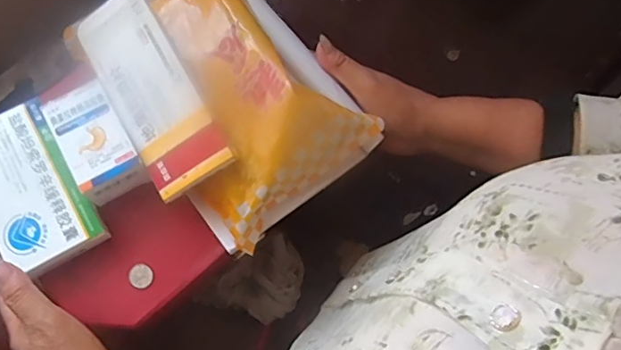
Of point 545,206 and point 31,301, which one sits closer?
point 545,206

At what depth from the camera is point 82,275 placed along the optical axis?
0.380 metres

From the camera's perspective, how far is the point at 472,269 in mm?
281

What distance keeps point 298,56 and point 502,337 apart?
276 mm

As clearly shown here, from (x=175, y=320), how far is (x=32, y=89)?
332 mm

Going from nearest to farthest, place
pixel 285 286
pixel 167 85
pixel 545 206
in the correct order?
pixel 545 206 < pixel 167 85 < pixel 285 286

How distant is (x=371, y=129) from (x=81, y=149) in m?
0.225

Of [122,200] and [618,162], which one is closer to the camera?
[618,162]

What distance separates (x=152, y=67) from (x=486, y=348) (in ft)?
0.926

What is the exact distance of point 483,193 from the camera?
320 millimetres

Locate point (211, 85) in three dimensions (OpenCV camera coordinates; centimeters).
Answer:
(-7.9, -7.1, 39.2)

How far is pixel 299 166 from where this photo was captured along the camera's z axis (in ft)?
1.288

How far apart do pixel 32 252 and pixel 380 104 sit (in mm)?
301

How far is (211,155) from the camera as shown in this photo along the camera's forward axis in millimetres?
366

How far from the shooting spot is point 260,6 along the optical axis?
0.441 metres

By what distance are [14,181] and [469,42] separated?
0.653m

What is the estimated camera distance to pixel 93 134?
14.55 inches

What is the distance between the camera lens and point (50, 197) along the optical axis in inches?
14.49

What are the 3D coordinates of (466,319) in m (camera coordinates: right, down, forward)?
(0.071, 0.068, 0.259)

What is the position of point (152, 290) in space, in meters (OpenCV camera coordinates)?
(-0.126, 0.092, 0.392)

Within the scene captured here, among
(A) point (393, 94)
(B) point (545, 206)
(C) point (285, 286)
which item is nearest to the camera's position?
(B) point (545, 206)

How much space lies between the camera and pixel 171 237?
15.94 inches

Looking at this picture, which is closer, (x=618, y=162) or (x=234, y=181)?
(x=618, y=162)
